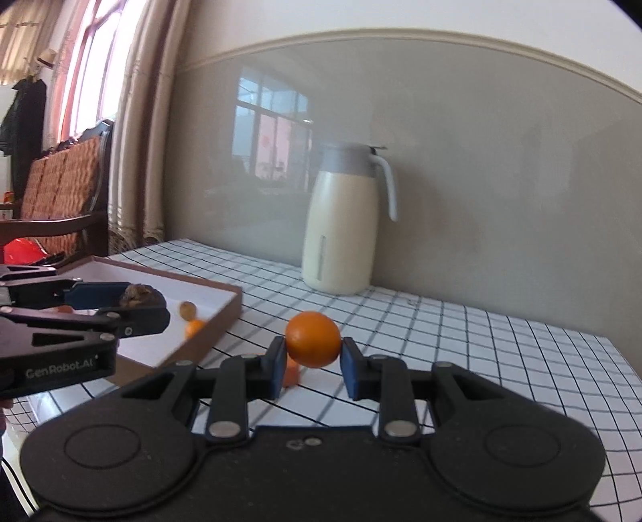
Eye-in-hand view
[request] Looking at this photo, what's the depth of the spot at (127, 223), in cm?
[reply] 74.6 cm from the camera.
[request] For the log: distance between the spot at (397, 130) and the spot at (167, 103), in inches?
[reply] My estimate is 25.8 in.
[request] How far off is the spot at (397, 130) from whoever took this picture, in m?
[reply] 0.529 m.
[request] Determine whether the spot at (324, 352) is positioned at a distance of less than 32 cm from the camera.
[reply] yes
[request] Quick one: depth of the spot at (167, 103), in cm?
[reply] 69.5 cm.
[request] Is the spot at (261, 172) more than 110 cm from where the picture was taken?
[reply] no
